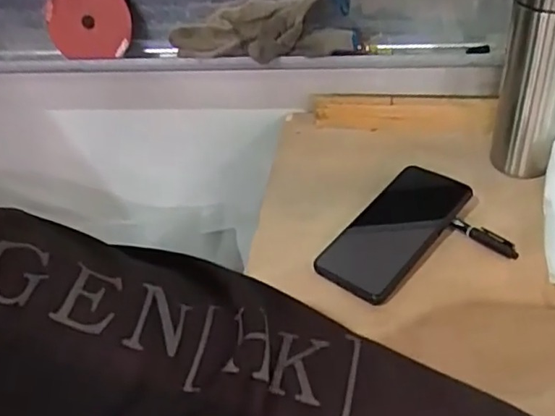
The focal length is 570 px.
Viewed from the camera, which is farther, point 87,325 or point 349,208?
point 349,208

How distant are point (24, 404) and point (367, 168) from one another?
47.8 cm

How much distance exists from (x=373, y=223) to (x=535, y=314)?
36.3cm

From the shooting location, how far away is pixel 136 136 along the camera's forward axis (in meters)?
0.786

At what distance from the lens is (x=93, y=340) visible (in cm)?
18.1

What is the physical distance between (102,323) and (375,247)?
0.679 m

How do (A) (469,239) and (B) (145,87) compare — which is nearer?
(A) (469,239)

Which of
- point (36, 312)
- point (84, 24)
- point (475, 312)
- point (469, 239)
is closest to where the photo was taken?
point (36, 312)

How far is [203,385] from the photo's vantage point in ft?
0.604

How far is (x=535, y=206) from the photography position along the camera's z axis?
525 millimetres

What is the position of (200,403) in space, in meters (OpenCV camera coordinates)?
(-0.023, 0.060, 0.180)

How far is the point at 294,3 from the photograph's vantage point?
615 mm

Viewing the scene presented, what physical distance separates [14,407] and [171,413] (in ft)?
0.140

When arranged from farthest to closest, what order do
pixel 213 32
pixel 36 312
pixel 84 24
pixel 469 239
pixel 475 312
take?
pixel 84 24
pixel 213 32
pixel 469 239
pixel 475 312
pixel 36 312

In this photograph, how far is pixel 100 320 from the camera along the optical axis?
0.185 m

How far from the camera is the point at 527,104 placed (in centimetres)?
57.5

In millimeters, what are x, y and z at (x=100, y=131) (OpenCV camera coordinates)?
(-240, -105, 795)

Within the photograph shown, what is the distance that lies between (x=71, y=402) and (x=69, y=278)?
4.0 centimetres

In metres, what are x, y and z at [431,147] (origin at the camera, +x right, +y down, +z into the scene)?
(0.179, -0.070, 0.651)

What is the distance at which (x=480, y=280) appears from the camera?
492mm

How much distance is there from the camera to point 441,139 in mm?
653

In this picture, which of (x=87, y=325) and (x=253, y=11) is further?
(x=253, y=11)

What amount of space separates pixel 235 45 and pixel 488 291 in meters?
0.366
